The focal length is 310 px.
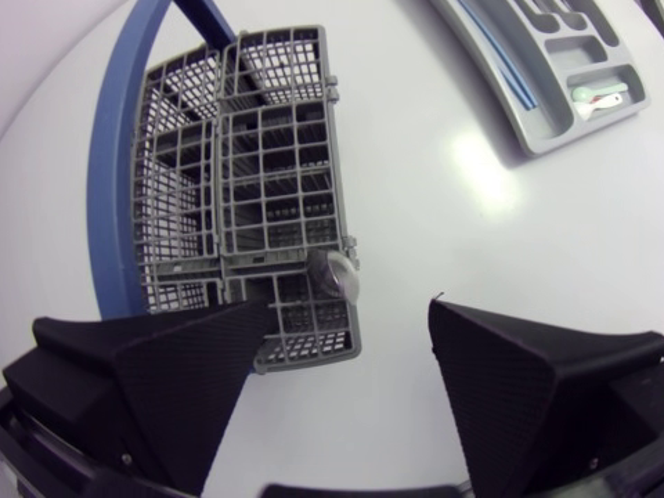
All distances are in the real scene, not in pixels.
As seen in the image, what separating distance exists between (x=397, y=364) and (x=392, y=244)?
0.116m

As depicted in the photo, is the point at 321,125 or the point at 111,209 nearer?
the point at 111,209

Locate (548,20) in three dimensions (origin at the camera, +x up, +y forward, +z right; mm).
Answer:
(283, 240, 264)

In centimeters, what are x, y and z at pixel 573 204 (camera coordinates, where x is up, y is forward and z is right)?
(4.5, 26.9, 26.5)

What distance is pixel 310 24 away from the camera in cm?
30.3

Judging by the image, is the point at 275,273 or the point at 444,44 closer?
the point at 275,273

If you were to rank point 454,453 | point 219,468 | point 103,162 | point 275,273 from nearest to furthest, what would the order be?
point 103,162
point 275,273
point 454,453
point 219,468

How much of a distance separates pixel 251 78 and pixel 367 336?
23.9 centimetres

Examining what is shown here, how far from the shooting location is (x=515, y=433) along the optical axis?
4.6 cm

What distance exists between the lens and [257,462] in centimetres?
29.0

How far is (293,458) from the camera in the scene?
28.7 centimetres

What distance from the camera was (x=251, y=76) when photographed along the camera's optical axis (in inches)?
7.31

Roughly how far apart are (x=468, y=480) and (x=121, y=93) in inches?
17.30

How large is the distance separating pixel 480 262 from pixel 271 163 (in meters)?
0.213

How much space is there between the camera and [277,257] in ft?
0.555

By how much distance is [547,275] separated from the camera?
10.64 inches

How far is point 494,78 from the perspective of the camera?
24.2 centimetres

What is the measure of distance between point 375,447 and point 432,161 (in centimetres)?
30.0

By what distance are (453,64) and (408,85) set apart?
63 mm

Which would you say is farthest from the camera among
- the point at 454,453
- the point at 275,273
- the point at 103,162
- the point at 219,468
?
the point at 219,468

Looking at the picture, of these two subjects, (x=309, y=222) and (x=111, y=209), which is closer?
(x=111, y=209)

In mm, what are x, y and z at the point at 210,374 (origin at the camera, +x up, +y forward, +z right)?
(-33, 74, -32)

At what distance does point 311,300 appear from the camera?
6.45 inches
